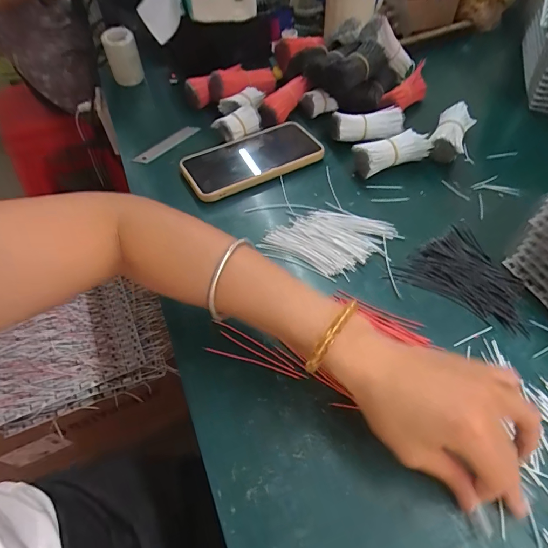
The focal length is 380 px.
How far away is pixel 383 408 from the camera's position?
0.772 feet

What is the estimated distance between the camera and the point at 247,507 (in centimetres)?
25.3

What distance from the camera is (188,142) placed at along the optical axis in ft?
1.623

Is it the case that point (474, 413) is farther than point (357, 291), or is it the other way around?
point (357, 291)

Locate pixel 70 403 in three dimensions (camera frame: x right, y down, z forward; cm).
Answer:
(-30.5, 19.4, 57.4)

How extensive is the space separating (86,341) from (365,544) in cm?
53.8

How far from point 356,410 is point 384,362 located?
66 mm

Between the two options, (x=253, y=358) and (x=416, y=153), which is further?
(x=416, y=153)

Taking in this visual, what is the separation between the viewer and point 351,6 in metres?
0.562

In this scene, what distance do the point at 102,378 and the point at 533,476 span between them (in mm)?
556

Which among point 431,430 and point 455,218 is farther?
point 455,218

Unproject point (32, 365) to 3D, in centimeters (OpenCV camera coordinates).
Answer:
(-36.9, 14.0, 58.4)

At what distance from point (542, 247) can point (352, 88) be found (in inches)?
11.37

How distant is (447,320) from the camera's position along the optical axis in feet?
1.114

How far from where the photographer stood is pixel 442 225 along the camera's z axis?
406 millimetres

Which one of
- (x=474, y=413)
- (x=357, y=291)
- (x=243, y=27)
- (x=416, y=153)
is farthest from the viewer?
(x=243, y=27)

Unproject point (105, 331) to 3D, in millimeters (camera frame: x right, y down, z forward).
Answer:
(-284, 97, 646)

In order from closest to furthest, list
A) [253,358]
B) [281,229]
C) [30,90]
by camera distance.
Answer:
1. [253,358]
2. [281,229]
3. [30,90]

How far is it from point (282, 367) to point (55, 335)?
19.28 inches

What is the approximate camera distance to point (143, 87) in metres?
0.595

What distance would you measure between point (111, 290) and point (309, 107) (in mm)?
465

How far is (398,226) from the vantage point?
406 millimetres

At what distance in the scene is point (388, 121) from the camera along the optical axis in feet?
1.566
